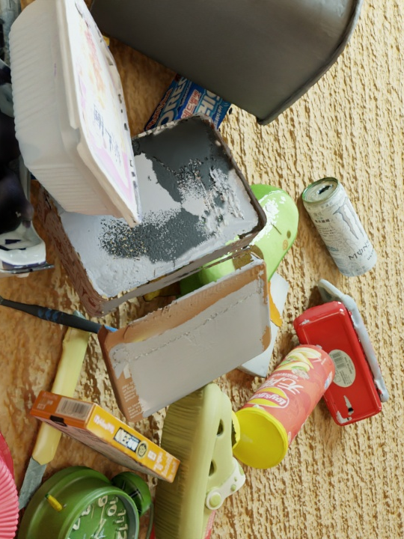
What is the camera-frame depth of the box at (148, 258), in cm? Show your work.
Edges: (132, 139), (230, 369)
Real size across the view ≈ 23.5 cm
Size in pixels = sqrt((230 - 132)^2 + (369 - 139)^2) = 250 px
Focal length ≈ 690 px
Depth = focal length * real size / size in pixels = 690 * 23.5 / 250 = 64.9 cm
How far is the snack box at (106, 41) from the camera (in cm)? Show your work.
Edges: (106, 36), (36, 179)
Real size across the view ≈ 15.3 cm
Size in pixels = sqrt((106 - 36)^2 + (179 - 36)^2) = 159 px
Depth = focal length * real size / size in pixels = 690 * 15.3 / 159 = 66.4 cm
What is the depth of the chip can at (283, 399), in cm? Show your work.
Edges: (318, 345), (242, 463)
Real size across the view ≈ 17.0 cm
Size in pixels = sqrt((318 - 242)^2 + (463 - 345)^2) = 140 px
Depth = focal length * real size / size in pixels = 690 * 17.0 / 140 = 83.8 cm
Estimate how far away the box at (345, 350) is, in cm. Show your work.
Edges: (319, 280), (375, 414)
Real size across the view ≈ 20.9 cm
Size in pixels = sqrt((375 - 319)^2 + (414 - 280)^2) = 145 px
Depth = focal length * real size / size in pixels = 690 * 20.9 / 145 = 99.5 cm
